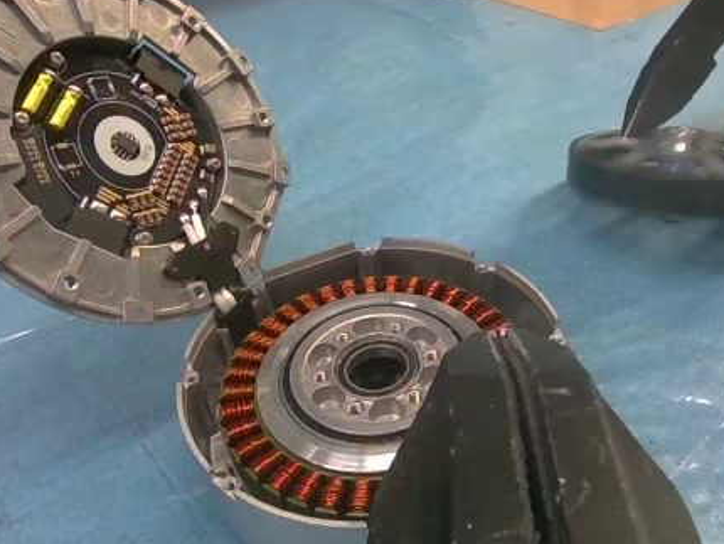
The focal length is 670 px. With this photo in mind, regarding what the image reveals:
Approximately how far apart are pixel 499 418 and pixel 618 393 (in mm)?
133

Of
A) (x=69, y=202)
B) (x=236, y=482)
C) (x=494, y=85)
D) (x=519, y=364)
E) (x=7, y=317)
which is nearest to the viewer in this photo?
(x=519, y=364)

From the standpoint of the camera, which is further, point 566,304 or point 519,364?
point 566,304

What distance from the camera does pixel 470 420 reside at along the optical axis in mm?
73

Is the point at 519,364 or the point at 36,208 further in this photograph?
the point at 36,208

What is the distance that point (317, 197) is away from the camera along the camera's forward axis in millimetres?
284

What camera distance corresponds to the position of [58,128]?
16.5cm

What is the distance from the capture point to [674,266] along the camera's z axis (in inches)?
9.10

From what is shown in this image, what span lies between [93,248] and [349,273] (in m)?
0.070

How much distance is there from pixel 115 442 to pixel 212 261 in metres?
0.060

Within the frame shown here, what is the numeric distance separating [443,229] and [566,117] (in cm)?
11.8

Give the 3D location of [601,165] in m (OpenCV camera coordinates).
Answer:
(0.094, -0.042, 0.251)

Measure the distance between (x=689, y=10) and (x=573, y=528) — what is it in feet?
0.851

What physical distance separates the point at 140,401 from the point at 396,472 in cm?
14.8

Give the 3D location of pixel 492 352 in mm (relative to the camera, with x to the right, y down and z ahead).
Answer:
(18, 11, 87)

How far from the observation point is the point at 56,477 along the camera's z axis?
183 mm

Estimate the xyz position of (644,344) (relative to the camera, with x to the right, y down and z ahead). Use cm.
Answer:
(9.0, 2.3, 20.3)

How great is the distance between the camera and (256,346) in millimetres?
180

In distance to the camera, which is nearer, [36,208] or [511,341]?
[511,341]

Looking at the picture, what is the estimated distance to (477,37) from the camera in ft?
1.380

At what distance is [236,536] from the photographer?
0.540 feet

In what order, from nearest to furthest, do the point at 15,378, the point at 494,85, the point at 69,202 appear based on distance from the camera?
the point at 69,202, the point at 15,378, the point at 494,85

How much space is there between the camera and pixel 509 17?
0.444 metres
